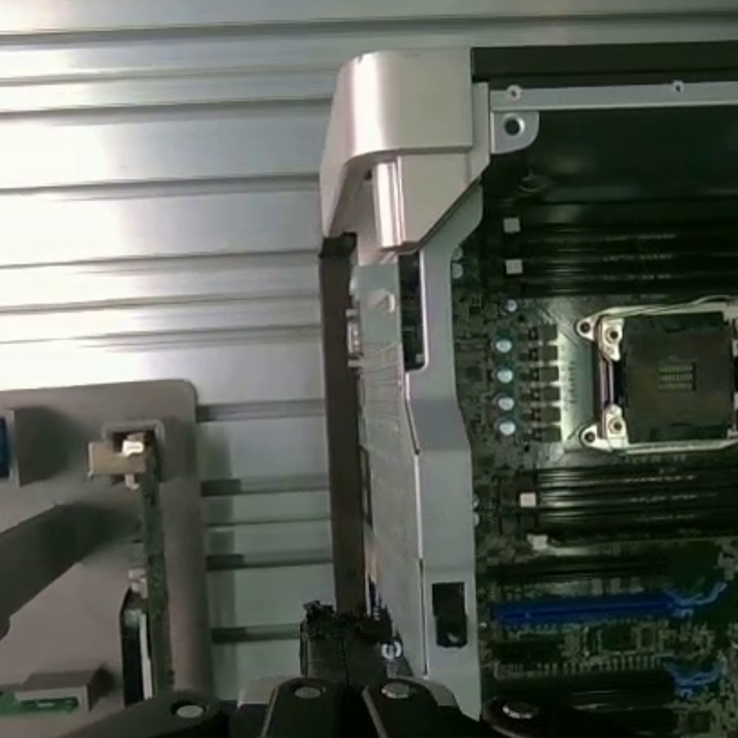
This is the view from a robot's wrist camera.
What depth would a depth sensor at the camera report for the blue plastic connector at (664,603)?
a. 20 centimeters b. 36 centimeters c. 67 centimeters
b. 36 centimeters
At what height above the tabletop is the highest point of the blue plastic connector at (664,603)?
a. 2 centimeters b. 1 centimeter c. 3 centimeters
c. 3 centimeters
